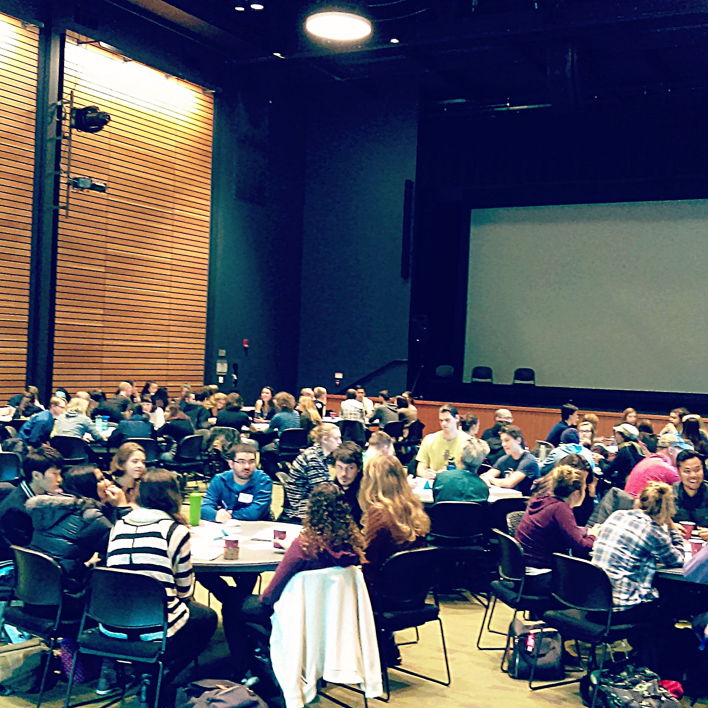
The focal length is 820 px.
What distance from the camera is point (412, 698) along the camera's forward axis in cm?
428

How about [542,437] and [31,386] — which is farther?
[542,437]

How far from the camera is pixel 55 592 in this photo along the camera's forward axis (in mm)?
3797

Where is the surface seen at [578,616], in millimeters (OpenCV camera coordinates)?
(1182, 1383, 4320)

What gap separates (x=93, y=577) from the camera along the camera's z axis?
3557 millimetres

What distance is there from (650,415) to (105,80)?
34.0 ft

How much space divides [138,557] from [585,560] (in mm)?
2328

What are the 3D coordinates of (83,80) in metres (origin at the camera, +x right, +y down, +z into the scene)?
(-4.13, -4.17, 12.52)

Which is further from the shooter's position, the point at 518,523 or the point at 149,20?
the point at 149,20

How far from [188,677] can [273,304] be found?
1286cm

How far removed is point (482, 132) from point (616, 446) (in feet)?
28.6

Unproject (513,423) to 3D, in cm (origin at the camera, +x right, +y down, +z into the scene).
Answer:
(286, 125, 1473)

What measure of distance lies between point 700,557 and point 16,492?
363cm

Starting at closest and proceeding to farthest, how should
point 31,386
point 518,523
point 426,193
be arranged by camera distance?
point 518,523
point 31,386
point 426,193

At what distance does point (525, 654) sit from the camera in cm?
456

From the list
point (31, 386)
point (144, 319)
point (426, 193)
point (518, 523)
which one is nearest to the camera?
point (518, 523)

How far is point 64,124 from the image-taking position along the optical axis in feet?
39.8

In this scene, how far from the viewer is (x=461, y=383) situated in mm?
16781

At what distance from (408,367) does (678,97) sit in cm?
688

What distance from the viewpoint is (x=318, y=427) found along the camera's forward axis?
20.3 ft

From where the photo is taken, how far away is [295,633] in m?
3.54

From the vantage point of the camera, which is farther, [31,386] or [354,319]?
[354,319]

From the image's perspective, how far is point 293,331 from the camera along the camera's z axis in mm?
17484
